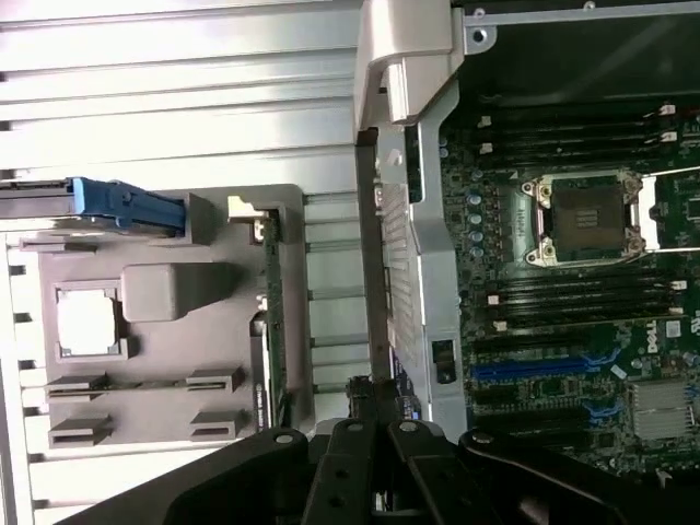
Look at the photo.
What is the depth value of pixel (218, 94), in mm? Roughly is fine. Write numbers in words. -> three hundred fifty-four millimetres
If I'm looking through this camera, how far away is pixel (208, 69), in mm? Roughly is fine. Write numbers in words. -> three hundred fifty-three millimetres
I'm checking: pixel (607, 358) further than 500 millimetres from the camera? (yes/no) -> no
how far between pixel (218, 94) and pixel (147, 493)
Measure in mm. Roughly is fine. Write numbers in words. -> three hundred thirty-nine millimetres
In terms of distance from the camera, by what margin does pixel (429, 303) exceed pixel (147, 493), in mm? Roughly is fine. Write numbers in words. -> one hundred fourteen millimetres
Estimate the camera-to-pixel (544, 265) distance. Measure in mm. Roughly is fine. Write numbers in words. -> three hundred forty-two millimetres
